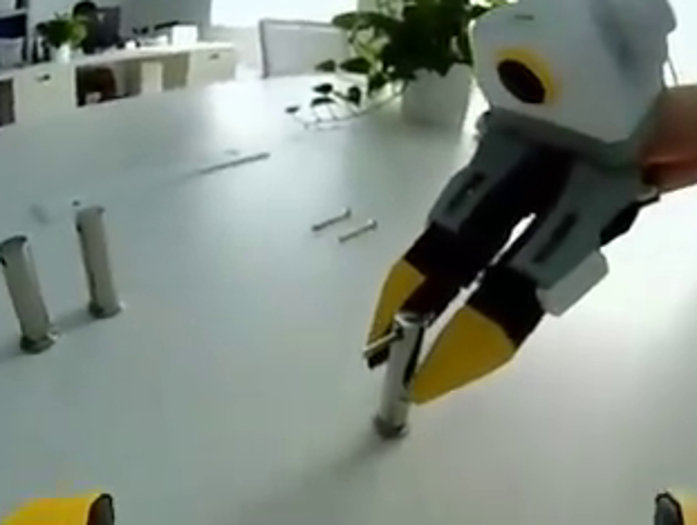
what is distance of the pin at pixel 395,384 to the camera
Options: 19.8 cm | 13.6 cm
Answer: 19.8 cm
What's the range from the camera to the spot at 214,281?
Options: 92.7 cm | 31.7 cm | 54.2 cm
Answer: 31.7 cm
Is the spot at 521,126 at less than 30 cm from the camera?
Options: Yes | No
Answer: Yes
